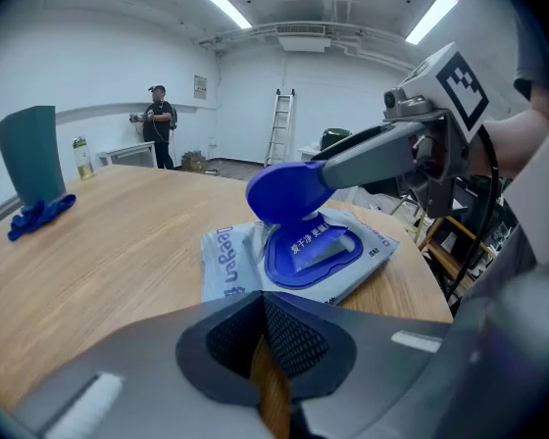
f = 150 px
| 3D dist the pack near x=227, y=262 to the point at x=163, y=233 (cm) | 11.1 |
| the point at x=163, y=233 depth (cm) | 15.3 |
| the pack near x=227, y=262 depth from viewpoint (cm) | 11.0 |
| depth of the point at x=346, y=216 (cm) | 19.2 |
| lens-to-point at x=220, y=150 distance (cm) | 377.8 |
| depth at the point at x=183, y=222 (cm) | 17.8 |
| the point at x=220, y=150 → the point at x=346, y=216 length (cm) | 439.6 |
